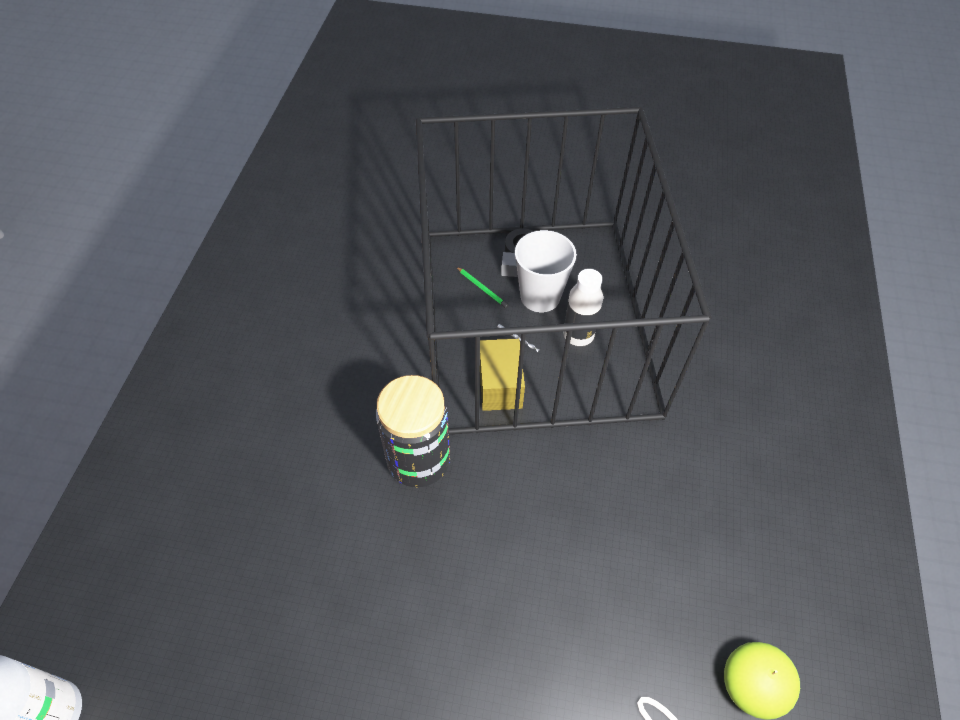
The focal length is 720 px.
**what is the distance from camera to the cube at (509, 265) minus the distance to the jar at (414, 430)
Options: 539 mm | 1954 mm | 1026 mm | 283 mm**
283 mm

**Find the real distance, not the image one, between the bottle at (584, 305) and the jar at (414, 430).
Options: 298 mm | 70 mm | 144 mm | 34 mm**
298 mm

**Which would the camera see as farther away: the surface at (871, 80) or the surface at (577, 395)?
Options: the surface at (871, 80) | the surface at (577, 395)**
the surface at (871, 80)

**Work out how far the bottle at (584, 305) is from the camera's viewpoint.
Options: 1729 mm | 921 mm**
921 mm

**Depth to the pencil at (483, 288), please.
Options: 2009 mm | 1041 mm**
1041 mm

**What is the distance between the camera and the surface at (290, 17)?
Options: 2596 mm | 787 mm | 1429 mm | 433 mm**
2596 mm

